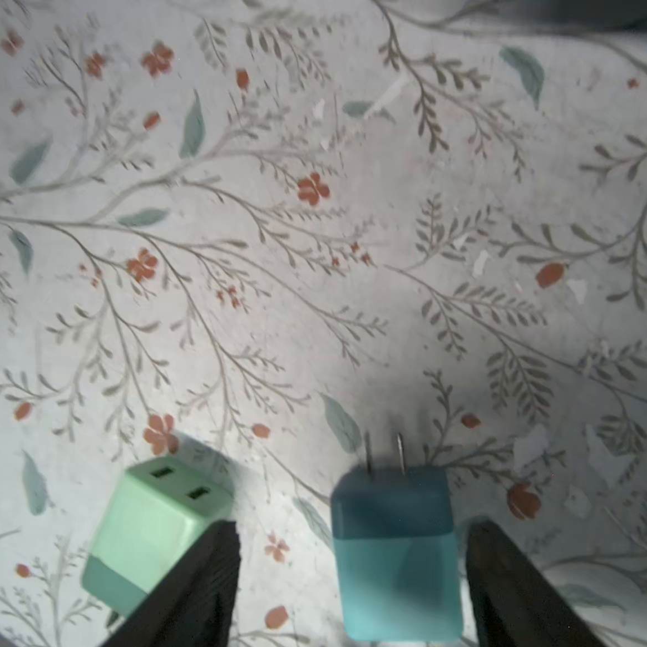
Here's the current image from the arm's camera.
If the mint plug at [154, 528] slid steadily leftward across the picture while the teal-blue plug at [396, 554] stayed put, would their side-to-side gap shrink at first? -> No
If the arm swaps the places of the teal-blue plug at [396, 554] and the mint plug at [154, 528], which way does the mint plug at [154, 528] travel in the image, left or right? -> Right
